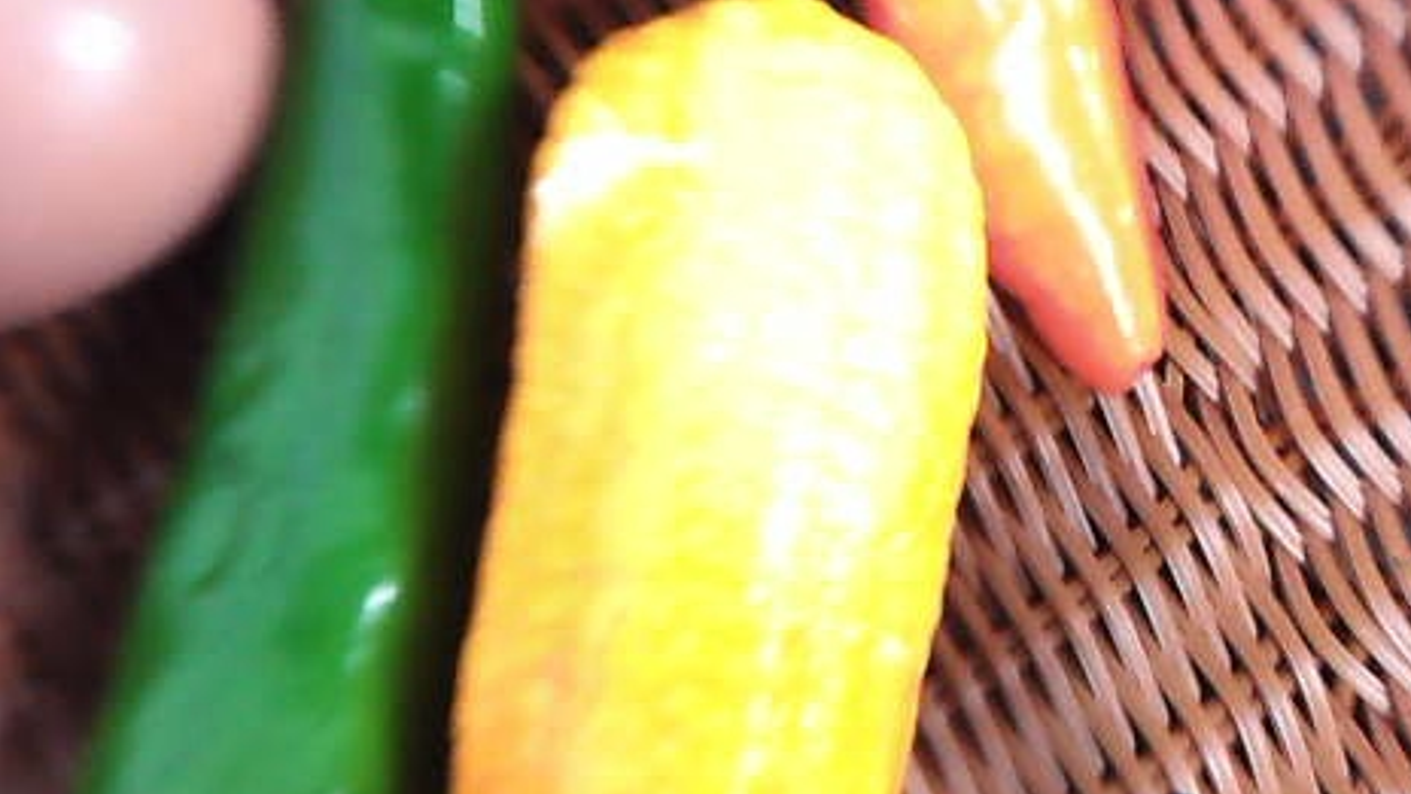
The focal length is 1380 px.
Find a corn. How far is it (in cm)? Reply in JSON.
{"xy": [716, 600], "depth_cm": 11.8}
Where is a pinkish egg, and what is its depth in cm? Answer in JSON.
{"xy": [16, 83], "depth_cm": 13.6}
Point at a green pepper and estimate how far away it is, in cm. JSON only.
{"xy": [317, 448], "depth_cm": 13.1}
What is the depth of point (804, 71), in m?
0.128
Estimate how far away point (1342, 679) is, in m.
0.170
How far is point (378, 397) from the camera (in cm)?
13.3
